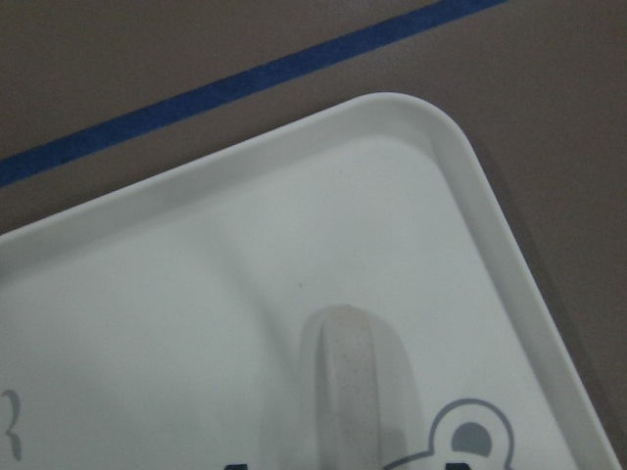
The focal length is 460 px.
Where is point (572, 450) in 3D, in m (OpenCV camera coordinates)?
(0.096, 0.079, 0.169)

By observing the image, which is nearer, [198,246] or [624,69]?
[198,246]

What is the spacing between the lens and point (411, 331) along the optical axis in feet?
0.56

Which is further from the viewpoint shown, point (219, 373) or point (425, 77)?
point (425, 77)

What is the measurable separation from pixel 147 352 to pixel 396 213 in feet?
0.34

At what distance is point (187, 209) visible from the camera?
0.553 ft

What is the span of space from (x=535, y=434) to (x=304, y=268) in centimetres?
10.6

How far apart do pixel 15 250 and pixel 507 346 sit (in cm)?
18.0

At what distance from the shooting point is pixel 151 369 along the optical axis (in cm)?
16.1

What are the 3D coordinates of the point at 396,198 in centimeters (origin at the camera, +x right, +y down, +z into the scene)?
(3.2, -1.5, 17.6)

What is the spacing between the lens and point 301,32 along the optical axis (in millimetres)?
182

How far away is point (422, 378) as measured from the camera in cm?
16.8

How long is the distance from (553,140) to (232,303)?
0.14m

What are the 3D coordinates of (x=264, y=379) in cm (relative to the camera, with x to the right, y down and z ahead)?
(-1.8, 5.1, 16.4)

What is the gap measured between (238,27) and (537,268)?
151 millimetres

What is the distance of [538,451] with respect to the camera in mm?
169

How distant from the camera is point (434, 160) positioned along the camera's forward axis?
0.18 metres

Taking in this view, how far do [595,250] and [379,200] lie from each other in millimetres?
89

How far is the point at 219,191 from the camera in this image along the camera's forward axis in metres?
0.17

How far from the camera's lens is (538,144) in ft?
0.60
